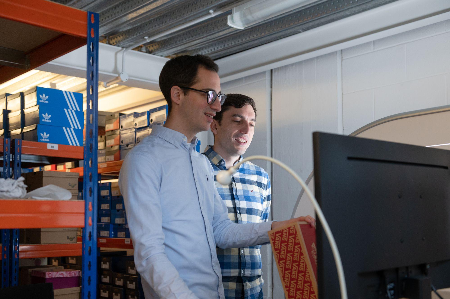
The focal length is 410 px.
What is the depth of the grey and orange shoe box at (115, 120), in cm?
403.5
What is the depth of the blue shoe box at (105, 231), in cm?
390.6
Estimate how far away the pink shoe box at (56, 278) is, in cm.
303.3
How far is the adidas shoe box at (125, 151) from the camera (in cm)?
380.5
